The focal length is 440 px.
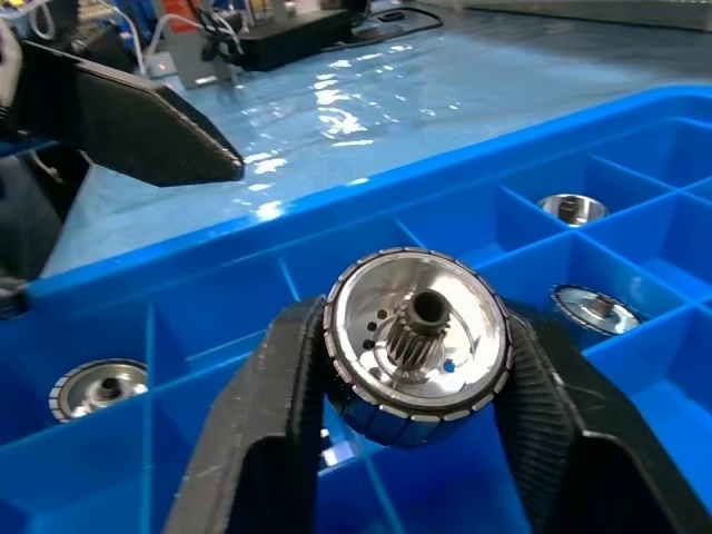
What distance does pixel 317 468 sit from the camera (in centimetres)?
7.5

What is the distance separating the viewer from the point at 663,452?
60 mm

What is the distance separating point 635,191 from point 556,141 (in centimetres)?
4.3

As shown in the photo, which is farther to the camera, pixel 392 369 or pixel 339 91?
pixel 339 91

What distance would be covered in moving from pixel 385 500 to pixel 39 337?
145mm

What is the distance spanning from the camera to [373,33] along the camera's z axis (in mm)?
816

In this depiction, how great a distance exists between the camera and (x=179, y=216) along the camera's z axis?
0.34 m

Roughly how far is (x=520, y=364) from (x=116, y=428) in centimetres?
12.4

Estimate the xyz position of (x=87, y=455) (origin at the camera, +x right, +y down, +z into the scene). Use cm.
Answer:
(-8.3, 5.9, 13.8)

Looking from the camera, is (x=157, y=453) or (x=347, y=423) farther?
(x=157, y=453)

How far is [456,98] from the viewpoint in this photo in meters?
0.46

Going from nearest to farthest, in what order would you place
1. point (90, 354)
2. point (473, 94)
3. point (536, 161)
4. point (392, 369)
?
point (392, 369) → point (90, 354) → point (536, 161) → point (473, 94)

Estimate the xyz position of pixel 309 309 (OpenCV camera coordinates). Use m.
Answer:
(-0.008, 0.008, 0.089)

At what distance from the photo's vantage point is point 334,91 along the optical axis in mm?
558

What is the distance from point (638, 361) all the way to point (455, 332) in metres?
0.09

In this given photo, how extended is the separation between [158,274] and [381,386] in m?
0.13

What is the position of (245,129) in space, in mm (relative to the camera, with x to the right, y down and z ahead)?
(-115, -156, 489)

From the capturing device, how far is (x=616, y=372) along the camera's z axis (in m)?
0.14

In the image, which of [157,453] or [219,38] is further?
[219,38]

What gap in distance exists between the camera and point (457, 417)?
0.07 m

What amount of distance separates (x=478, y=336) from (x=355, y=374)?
0.02m

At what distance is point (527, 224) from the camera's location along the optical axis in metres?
0.20

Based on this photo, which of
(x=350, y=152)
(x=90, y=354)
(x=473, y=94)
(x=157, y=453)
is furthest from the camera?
(x=473, y=94)
